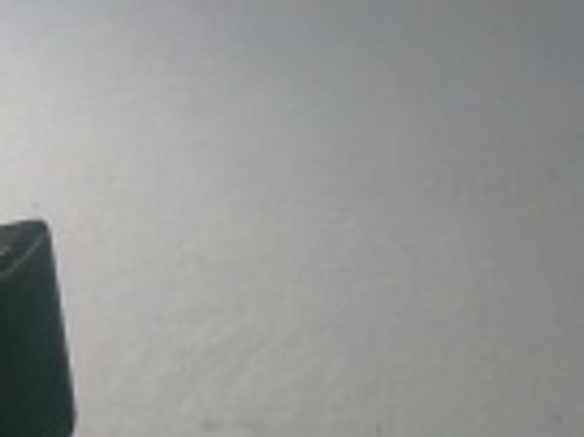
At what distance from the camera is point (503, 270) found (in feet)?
0.521

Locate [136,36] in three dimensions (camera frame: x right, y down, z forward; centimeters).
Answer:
(-3.4, -4.0, 21.9)

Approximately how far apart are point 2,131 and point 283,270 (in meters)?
0.077

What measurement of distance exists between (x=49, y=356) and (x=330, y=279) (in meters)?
0.080

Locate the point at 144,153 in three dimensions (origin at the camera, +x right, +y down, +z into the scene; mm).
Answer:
(-29, -13, 196)

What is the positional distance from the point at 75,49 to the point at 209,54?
33mm

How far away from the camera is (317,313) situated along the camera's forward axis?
16.3cm

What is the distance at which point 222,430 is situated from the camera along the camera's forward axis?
153mm

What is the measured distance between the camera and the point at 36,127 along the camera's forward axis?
0.683 feet

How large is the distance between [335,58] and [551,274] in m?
0.071

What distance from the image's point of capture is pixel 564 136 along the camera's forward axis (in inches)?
6.83

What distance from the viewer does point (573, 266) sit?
0.511ft

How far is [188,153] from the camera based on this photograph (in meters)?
0.193

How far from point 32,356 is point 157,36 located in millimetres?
139

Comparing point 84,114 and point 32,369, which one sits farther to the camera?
point 84,114

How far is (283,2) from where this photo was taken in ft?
0.704

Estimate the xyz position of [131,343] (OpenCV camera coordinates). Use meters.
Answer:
(-0.027, 0.022, 0.168)

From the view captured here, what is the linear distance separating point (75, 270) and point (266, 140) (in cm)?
4.4

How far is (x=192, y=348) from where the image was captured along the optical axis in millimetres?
164
